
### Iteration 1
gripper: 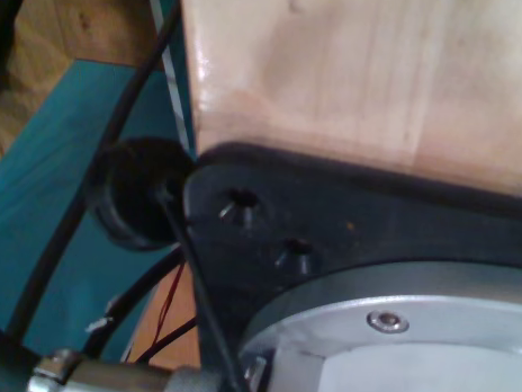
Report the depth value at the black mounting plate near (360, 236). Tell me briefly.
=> Roughly 0.134 m.
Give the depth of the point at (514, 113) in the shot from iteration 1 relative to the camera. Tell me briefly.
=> Somewhere near 0.111 m.

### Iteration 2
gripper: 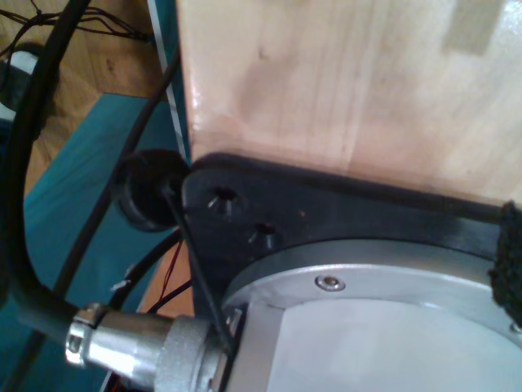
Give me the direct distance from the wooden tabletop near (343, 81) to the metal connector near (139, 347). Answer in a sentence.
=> The distance is about 0.097 m.

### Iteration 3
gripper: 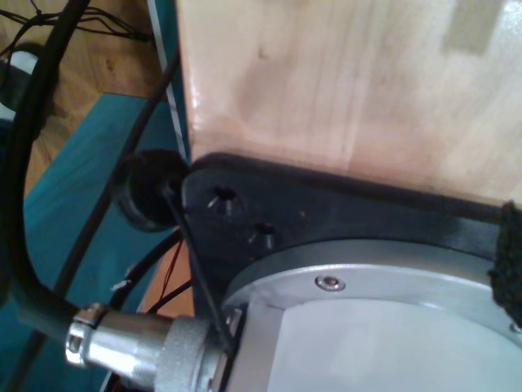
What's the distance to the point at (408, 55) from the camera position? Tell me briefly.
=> Around 0.100 m.
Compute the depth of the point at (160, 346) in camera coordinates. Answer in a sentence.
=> It's 0.148 m away.
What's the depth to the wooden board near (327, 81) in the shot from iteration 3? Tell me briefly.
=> 0.108 m from the camera.
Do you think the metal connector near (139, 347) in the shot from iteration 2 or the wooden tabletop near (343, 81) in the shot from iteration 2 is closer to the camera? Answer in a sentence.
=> The wooden tabletop is closer.

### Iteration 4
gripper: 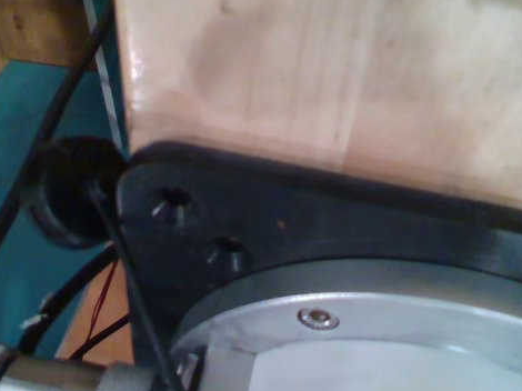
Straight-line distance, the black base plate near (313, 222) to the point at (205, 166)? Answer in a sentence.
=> I get 0.024 m.
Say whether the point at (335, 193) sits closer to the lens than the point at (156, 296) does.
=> yes
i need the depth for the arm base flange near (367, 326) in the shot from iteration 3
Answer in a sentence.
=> The arm base flange near (367, 326) in the shot from iteration 3 sits about 0.133 m away.

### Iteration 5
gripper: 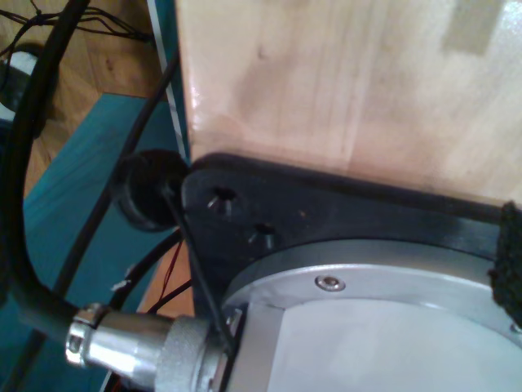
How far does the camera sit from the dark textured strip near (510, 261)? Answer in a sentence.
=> I'd say 0.125 m.
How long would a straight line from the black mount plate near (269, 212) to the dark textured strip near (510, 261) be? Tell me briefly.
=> Around 0.062 m.
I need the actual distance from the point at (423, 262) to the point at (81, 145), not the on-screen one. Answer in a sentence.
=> I get 1.019 m.
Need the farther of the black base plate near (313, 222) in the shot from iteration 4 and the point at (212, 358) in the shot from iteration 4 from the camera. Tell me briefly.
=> Probably the point at (212, 358) in the shot from iteration 4.
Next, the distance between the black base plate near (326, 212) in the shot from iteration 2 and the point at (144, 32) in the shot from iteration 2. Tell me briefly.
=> Roughly 0.972 m in a straight line.
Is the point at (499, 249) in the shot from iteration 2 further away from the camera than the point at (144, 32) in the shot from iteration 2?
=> no
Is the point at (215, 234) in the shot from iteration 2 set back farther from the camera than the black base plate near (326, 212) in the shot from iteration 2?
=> yes
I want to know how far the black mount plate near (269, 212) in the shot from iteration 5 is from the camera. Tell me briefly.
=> 0.137 m from the camera.
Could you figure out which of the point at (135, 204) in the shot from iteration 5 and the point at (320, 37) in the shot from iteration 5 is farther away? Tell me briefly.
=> The point at (135, 204) in the shot from iteration 5.
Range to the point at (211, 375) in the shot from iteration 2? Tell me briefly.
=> Looks like 0.150 m.
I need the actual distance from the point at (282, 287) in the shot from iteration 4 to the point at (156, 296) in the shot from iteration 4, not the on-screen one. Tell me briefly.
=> Just about 0.039 m.
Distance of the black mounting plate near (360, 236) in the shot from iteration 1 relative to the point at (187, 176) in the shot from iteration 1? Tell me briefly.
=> Best guess: 0.041 m.
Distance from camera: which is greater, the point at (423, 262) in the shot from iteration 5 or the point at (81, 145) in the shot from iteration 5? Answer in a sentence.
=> The point at (81, 145) in the shot from iteration 5 is the more distant one.
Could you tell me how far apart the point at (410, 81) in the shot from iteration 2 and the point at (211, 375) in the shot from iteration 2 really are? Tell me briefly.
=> 0.101 m or so.
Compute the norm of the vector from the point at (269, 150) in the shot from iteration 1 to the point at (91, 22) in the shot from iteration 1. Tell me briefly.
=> Straight line: 1.044 m.
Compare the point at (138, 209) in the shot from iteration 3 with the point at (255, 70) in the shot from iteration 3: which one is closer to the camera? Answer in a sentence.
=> The point at (255, 70) in the shot from iteration 3 is nearer the lens.
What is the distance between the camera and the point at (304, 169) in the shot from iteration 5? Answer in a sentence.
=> The camera is 0.128 m from the point at (304, 169) in the shot from iteration 5.
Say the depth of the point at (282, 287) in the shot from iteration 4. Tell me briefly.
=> About 0.140 m from the camera.
